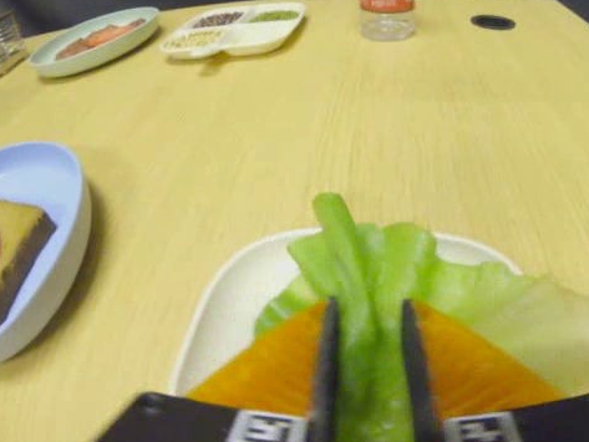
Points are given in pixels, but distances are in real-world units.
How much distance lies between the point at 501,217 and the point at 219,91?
11.09 inches

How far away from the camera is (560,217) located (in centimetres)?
18.4

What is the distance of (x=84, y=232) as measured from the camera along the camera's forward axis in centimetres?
20.7

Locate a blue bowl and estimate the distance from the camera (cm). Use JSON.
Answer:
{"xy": [57, 183], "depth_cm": 25.8}

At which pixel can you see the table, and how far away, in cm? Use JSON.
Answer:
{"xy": [524, 145], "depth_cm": 22.9}

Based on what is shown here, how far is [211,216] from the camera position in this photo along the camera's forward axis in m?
0.241

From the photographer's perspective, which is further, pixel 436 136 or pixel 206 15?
pixel 206 15

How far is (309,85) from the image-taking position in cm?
33.7

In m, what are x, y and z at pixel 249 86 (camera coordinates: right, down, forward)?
(-0.046, -0.141, 0.357)

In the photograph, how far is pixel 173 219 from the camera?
0.245m

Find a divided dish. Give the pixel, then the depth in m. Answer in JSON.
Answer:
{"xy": [233, 29], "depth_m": 0.435}

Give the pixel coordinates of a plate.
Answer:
(95, 41)

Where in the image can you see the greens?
(375,282)

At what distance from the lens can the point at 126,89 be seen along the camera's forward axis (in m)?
0.404

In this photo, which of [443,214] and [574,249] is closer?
[574,249]

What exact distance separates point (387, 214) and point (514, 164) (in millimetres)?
92

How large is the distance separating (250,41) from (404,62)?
0.176 metres

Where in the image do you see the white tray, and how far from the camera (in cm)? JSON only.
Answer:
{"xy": [226, 306], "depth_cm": 18.0}

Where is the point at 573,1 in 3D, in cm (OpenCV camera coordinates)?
(53.8, -48.0, 52.9)

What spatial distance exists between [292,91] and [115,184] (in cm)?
17.7

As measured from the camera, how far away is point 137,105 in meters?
0.368

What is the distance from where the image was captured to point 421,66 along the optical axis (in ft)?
1.086

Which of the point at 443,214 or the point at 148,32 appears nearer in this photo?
the point at 443,214
